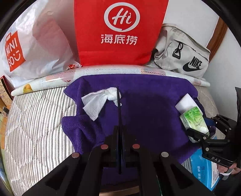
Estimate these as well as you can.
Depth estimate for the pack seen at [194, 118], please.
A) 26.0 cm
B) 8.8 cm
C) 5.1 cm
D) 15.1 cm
D) 15.1 cm

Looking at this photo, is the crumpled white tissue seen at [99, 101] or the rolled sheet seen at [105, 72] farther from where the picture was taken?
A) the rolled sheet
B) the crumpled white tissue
A) the rolled sheet

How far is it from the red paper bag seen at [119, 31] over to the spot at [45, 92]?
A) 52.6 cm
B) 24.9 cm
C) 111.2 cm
B) 24.9 cm

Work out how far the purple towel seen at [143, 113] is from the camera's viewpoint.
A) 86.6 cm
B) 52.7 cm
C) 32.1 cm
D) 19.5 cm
D) 19.5 cm

